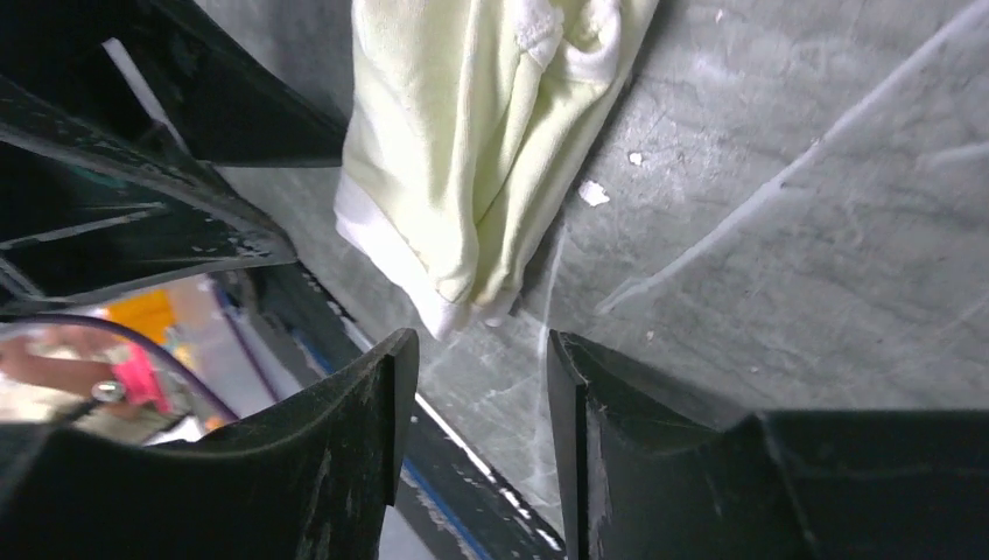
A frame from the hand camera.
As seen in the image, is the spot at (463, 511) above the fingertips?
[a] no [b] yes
[a]
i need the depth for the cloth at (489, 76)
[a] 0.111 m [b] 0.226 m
[a]
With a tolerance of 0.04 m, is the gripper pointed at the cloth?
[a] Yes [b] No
[b]
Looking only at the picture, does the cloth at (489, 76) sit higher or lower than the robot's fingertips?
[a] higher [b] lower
[a]
